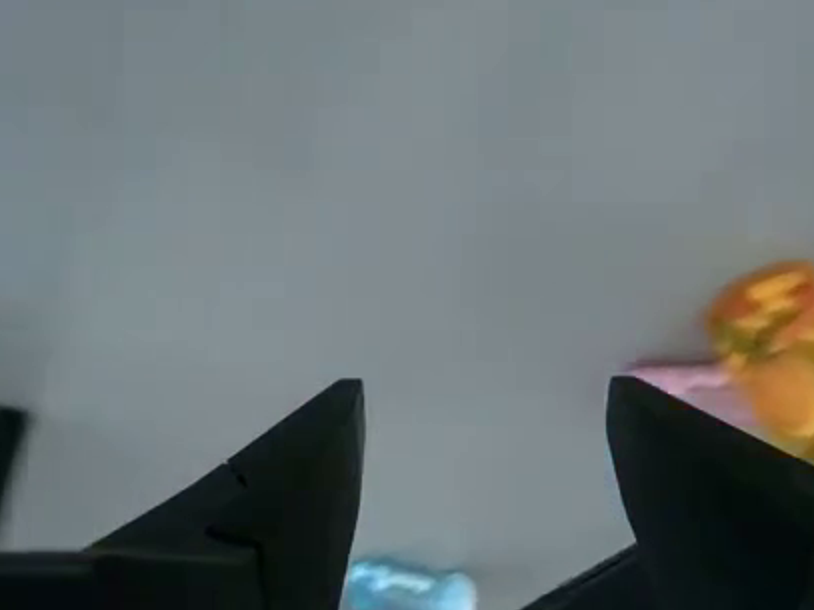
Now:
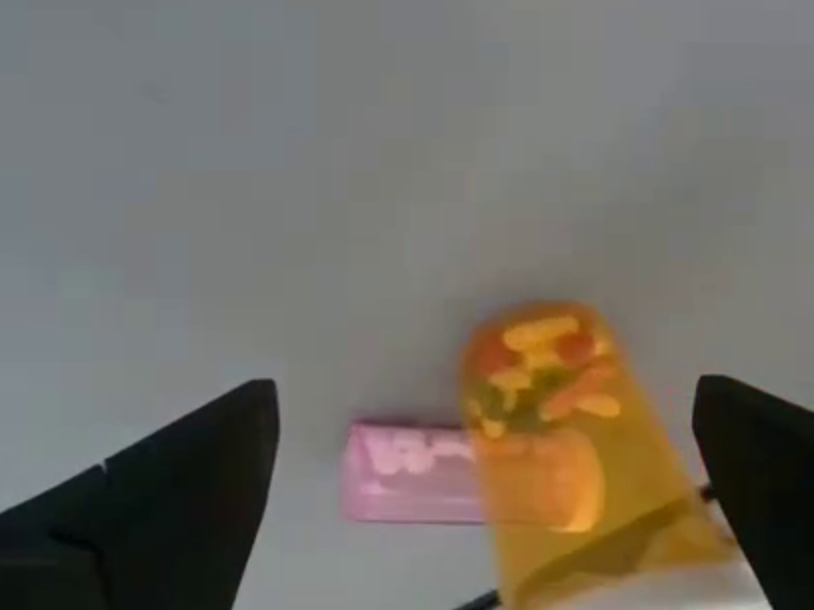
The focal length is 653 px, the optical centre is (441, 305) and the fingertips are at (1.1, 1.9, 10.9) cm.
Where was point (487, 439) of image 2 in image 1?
[731, 368]
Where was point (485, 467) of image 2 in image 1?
[727, 390]
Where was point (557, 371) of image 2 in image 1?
[788, 311]
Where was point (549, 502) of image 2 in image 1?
[776, 415]
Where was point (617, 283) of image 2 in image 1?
out of view
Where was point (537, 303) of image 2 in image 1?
[773, 265]
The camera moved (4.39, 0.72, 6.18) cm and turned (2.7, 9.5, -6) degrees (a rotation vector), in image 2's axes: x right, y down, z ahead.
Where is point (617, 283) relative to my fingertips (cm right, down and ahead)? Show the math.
Match in image 1: out of view, so can't triangulate
Depth ≈ 14.6 cm
Right of the camera = (x - centre x) × depth / focal length = (617 - 441) × 14.6 / 653 = 3.9 cm
Down from the camera = (y - centre y) × depth / focal length = (283 - 305) × 14.6 / 653 = -0.5 cm
Offset = (right, down, depth) - fingertips = (3.9, -0.5, 14.6) - (1.1, 1.9, 10.9) = (2.8, -2.4, 3.7) cm
Between the fingers? no
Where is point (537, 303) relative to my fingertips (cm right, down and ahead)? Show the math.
Match in image 1: (773, 265)
Lens distortion: small
Without the rotation = (773, 265) rotated by (-2.7, -9.5, 6) degrees = (647, 325)
Parallax in x = 647 - 537 = 110 px
Pixels from centre = 647 - 441 = 206 px
Depth = (focal length × move right - pixels from centre × move ahead) / parallax = (653 × 4.39 - 206 × 6.18) / 110 = (2866.67 - 1273.08) / 110 = 1593.59 / 110 = 14.5 cm
Right of the camera = (x - centre x) × depth / focal length = (537 - 441) × 14.5 / 653 = 2.1 cm
Down from the camera = (y - centre y) × depth / focal length = (303 - 305) × 14.5 / 653 = 0.0 cm
Offset = (right, down, depth) - fingertips = (2.1, 0.0, 14.5) - (1.1, 1.9, 10.9) = (1.0, -1.9, 3.6) cm
Between the fingers? no
